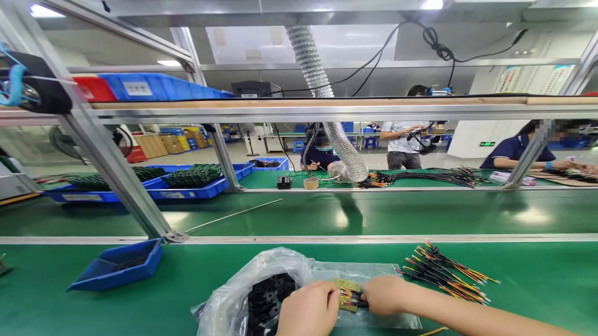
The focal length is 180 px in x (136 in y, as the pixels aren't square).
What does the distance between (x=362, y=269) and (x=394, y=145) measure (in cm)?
167.8

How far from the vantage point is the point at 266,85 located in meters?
0.615

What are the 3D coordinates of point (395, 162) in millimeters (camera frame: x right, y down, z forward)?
(1016, -84, 1730)

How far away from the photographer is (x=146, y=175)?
128.9cm

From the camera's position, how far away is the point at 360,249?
1.541ft

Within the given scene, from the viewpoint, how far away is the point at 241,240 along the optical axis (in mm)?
582

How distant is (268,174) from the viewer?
55.95 inches

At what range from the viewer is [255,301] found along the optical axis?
0.349 meters

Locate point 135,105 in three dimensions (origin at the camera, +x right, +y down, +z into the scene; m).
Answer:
(-0.346, -0.177, 0.476)

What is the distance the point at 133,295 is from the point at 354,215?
72.7 cm

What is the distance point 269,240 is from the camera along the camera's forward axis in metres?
0.561

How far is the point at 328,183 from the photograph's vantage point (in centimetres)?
103.1

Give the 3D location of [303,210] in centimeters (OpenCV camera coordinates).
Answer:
(2.3, 25.4, 77.5)

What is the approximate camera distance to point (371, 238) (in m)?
0.516

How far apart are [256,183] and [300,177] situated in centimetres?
31.7
